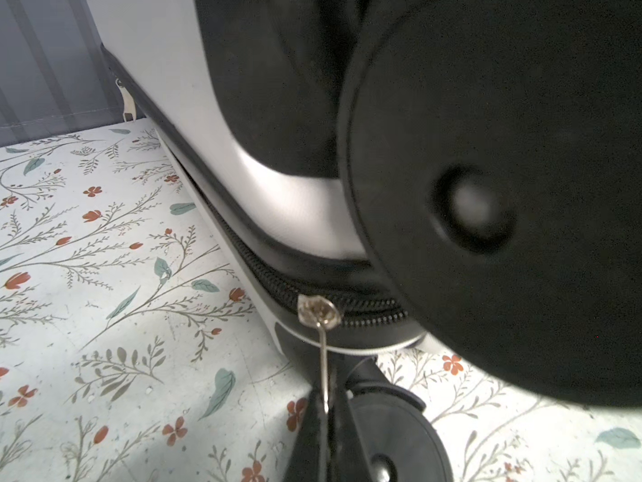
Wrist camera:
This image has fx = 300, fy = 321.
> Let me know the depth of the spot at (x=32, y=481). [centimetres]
The spot at (x=32, y=481) has a depth from the camera of 15.5 cm.
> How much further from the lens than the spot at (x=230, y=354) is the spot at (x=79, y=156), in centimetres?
Behind the spot at (x=230, y=354), at a greater camera distance, sits the spot at (x=79, y=156), by 15.4 cm.
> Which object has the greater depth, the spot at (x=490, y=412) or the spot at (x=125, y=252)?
Of the spot at (x=490, y=412) and the spot at (x=125, y=252), the one farther from the camera is the spot at (x=125, y=252).
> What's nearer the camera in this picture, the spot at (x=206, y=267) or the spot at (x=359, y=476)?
When the spot at (x=206, y=267) and the spot at (x=359, y=476) are compared by distance to the camera, the closer is the spot at (x=359, y=476).
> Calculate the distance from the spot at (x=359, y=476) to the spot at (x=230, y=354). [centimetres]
The spot at (x=230, y=354) lies at a distance from the spot at (x=359, y=476) of about 15.7 cm.
